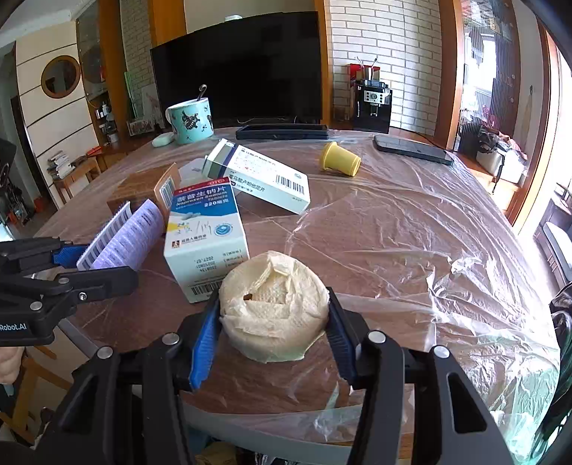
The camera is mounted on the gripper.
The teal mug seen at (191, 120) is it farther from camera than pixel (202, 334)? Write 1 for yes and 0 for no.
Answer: 1
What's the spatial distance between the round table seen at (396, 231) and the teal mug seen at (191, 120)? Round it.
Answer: 39cm
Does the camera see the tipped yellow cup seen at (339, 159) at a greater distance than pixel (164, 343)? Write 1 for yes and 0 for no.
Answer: 1
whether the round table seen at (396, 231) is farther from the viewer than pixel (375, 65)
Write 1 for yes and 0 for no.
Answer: 0
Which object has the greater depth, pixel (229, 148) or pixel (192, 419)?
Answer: pixel (229, 148)
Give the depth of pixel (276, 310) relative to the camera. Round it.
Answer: 10cm
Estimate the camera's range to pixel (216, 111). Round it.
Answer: 139cm
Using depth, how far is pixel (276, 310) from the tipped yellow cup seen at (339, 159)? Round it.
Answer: 20cm
